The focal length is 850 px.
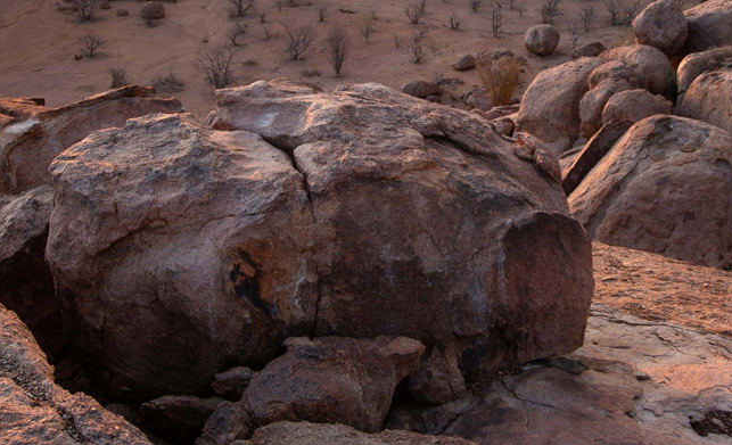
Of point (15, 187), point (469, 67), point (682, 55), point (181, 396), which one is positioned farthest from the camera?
point (469, 67)

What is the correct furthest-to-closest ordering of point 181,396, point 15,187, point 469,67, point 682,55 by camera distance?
point 469,67 → point 682,55 → point 15,187 → point 181,396

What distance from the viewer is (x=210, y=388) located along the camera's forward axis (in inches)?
110

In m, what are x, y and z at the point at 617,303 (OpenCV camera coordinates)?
(1.18, 0.38, 3.90)

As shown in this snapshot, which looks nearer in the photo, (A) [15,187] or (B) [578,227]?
(B) [578,227]

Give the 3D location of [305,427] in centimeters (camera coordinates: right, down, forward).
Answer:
(-14, 52, 236)

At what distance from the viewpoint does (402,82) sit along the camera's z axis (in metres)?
9.23

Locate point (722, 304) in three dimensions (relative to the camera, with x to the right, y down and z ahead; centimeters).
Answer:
(171, 40, 394)

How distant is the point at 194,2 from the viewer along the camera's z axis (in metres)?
12.2

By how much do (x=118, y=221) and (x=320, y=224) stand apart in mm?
606

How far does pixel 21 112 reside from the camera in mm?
6099

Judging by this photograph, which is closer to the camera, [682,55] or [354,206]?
[354,206]

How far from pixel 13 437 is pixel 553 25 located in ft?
29.9

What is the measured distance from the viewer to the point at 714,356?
10.7ft

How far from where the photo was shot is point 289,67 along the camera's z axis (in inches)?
387

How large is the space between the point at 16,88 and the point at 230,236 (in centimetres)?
799

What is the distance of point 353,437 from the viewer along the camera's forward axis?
91.7 inches

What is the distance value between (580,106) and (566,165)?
1057 millimetres

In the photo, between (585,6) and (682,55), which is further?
(585,6)

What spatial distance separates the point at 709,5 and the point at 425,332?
21.0 ft

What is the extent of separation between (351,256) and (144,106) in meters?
2.04

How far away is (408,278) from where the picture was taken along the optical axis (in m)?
2.79

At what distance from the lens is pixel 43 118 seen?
4.24 m
